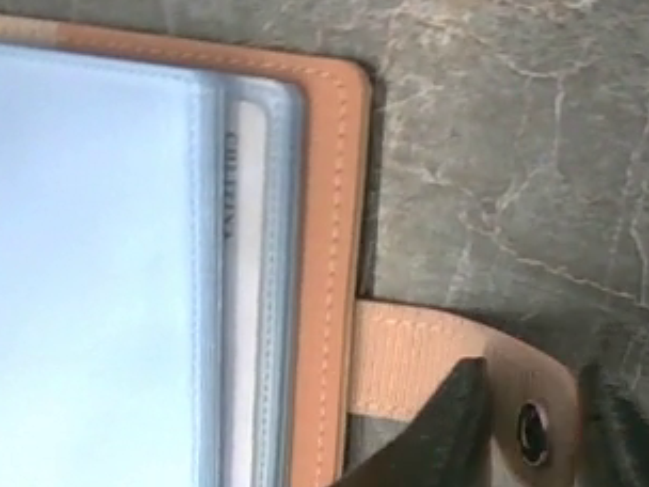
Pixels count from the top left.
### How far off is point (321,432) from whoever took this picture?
Approximately 172 mm

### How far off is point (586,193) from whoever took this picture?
Approximately 146 mm

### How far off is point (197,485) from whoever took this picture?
Approximately 176 mm

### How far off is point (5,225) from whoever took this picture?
Approximately 181 mm

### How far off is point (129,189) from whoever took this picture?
Approximately 161 mm

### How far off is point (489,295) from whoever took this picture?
Approximately 157 mm

